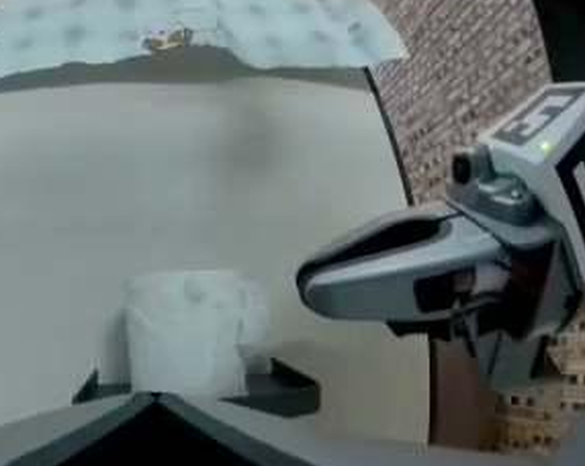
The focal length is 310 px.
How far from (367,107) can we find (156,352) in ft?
1.455

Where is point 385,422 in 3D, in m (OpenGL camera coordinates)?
(0.123, -0.213, -0.352)

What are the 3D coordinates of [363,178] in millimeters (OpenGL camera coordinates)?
(93, 69, -427)

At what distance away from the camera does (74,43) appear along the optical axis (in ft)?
0.983

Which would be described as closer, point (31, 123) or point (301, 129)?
point (31, 123)

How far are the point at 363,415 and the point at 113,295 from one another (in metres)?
0.306

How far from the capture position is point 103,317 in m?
0.251

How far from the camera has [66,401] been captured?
0.212 m

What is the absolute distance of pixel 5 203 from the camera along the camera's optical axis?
232 millimetres

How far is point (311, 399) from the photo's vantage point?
213mm

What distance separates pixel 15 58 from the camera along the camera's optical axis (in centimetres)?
26.3

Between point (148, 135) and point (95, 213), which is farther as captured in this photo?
point (148, 135)

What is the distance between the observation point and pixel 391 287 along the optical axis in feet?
0.519

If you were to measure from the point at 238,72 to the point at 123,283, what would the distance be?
1.053 ft

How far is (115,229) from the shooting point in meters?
0.280

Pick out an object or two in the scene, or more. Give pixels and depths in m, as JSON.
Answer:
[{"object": "roll", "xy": [187, 325], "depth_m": 0.198}]

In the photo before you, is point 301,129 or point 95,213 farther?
point 301,129

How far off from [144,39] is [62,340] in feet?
1.252
